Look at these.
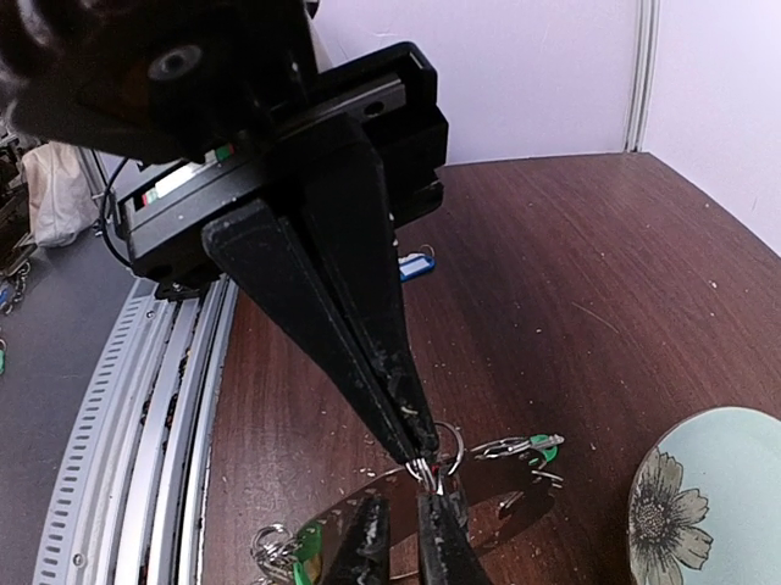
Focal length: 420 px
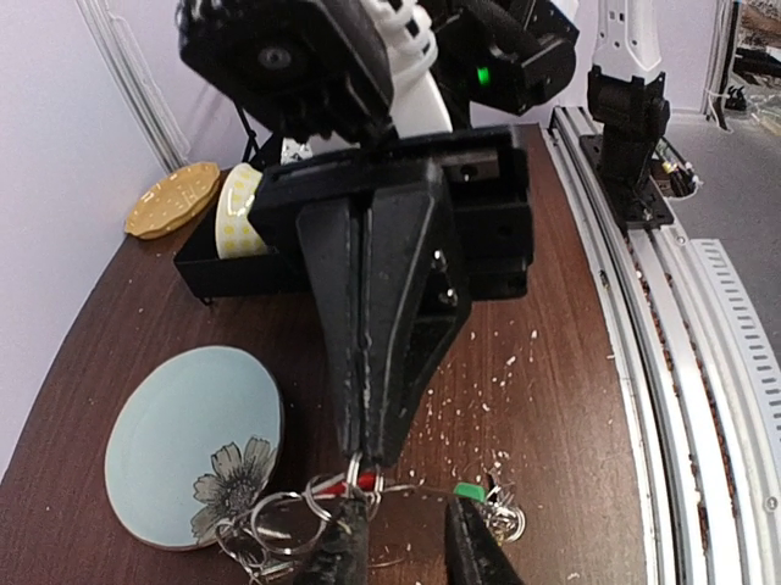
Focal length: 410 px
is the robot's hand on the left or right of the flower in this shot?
Right.
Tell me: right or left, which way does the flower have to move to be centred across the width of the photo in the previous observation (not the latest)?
Left.
